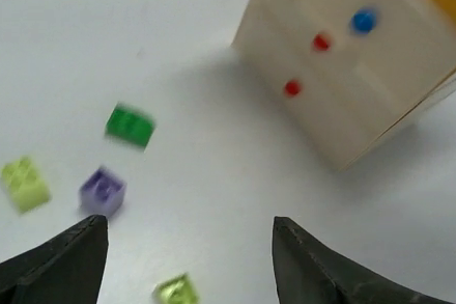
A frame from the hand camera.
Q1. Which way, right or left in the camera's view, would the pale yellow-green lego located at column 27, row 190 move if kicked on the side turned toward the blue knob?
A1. Left.

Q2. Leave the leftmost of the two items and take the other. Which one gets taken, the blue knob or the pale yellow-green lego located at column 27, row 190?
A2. The blue knob.

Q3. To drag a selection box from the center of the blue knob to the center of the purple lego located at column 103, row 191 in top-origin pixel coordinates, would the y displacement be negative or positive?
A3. Positive.

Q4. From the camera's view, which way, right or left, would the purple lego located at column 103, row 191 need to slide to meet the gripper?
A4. Right.

